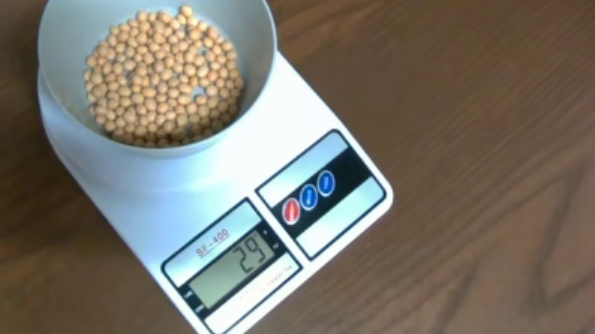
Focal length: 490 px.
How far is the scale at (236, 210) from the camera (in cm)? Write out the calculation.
True size ≈ 13.4 cm
Edge pixels: (94, 201), (279, 56)
Size in pixels = √((279 − 94)² + (201 − 56)²) = 235 px
Distance from the camera = focal length × true size / size in pixels = 490 × 13.4 / 235 = 27.9 cm
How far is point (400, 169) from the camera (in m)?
0.329
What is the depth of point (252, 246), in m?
0.294
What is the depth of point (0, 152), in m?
0.313
